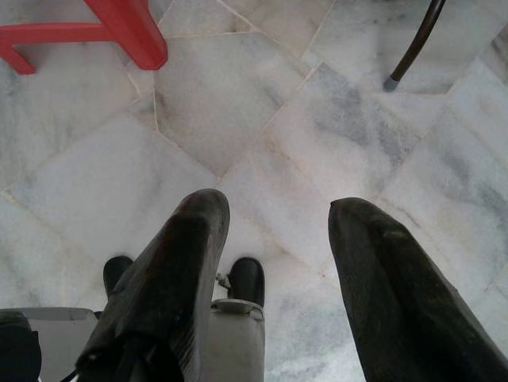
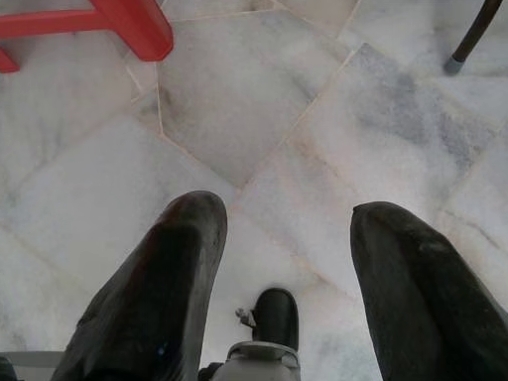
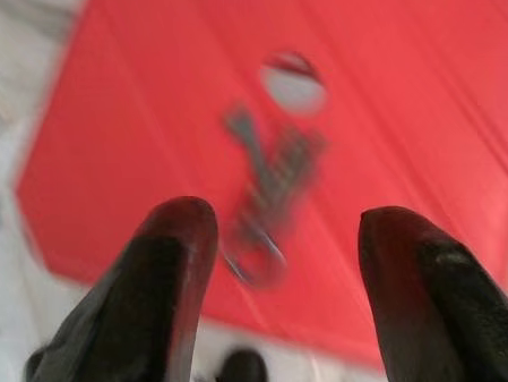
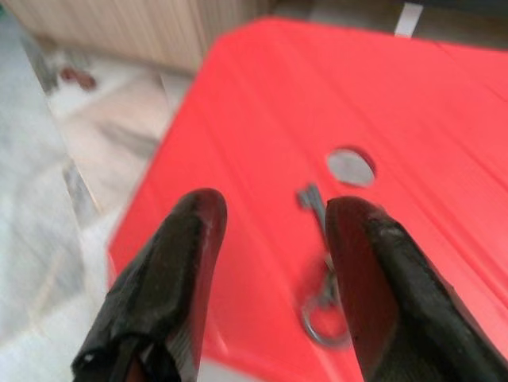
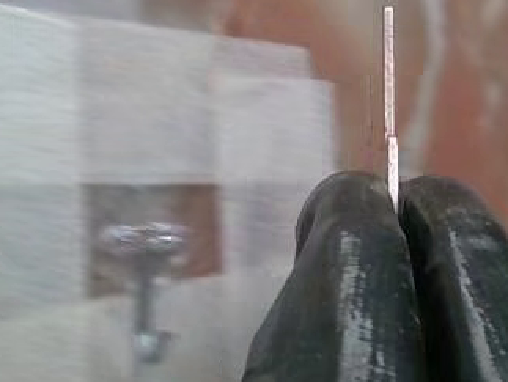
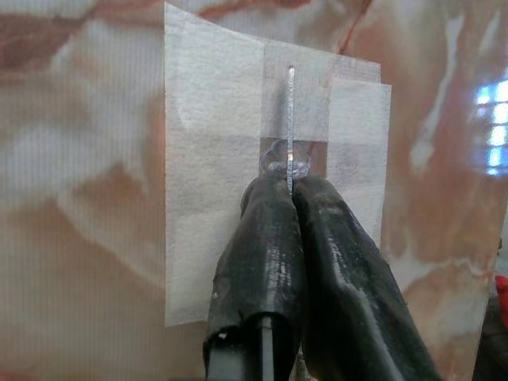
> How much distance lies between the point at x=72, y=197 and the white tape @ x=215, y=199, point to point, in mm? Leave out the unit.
44
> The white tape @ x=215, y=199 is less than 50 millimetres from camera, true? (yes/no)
No.
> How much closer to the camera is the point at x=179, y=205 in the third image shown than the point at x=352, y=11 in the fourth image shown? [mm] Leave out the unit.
780
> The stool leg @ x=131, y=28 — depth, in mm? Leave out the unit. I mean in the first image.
562
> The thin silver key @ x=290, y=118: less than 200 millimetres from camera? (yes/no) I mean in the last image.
Yes.
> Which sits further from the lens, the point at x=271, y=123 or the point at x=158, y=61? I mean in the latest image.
point at x=271, y=123
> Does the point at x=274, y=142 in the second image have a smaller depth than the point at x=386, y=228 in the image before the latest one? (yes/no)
No.
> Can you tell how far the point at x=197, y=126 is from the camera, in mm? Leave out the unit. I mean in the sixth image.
106
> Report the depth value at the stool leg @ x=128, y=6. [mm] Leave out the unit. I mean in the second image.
569
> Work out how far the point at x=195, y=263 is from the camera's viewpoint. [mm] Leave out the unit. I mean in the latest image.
113
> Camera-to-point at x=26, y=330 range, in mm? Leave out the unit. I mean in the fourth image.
576
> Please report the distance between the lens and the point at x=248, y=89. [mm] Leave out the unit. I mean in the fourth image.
225
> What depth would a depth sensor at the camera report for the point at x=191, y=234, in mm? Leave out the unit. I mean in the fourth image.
69
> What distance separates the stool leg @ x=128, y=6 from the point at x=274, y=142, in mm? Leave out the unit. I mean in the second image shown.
295
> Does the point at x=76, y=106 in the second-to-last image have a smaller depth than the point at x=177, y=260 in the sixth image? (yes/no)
No.
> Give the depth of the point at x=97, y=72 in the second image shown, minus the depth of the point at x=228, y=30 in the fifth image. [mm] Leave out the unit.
547
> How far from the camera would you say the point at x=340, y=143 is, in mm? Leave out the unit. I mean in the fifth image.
168
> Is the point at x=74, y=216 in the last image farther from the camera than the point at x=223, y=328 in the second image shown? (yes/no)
No.
